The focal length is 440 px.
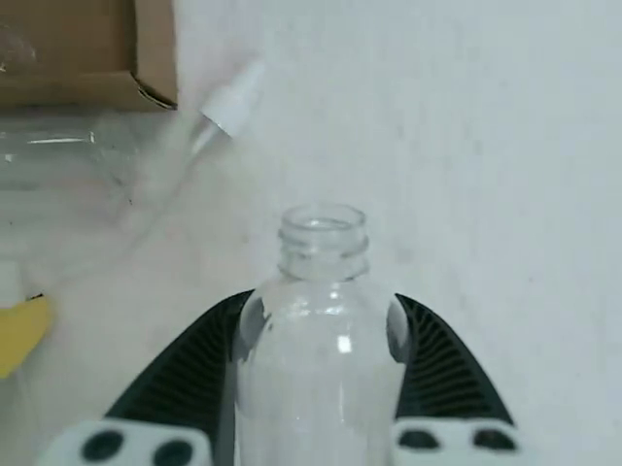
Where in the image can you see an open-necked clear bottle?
[321,290]

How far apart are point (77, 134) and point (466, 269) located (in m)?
0.21

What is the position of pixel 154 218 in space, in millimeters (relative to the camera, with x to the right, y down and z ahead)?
(-86, -7, 228)

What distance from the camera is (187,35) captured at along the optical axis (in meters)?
0.22

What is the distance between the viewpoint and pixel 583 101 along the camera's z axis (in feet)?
0.73

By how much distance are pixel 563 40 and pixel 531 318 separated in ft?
0.47

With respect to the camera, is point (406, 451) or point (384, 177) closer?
point (406, 451)

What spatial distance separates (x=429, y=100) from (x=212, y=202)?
123 mm

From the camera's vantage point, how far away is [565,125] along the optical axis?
8.83 inches

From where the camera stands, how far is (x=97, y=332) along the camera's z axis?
0.766 ft

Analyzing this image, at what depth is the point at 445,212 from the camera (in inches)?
8.97

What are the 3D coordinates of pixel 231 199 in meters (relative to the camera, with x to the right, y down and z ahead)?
(-0.046, -0.018, 0.227)

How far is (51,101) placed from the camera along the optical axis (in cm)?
21.3

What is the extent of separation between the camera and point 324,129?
22.4cm

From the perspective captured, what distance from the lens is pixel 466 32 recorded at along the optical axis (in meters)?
0.22

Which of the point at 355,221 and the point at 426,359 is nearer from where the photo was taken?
the point at 426,359

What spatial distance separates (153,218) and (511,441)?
0.20 metres

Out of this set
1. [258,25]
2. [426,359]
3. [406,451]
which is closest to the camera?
[406,451]
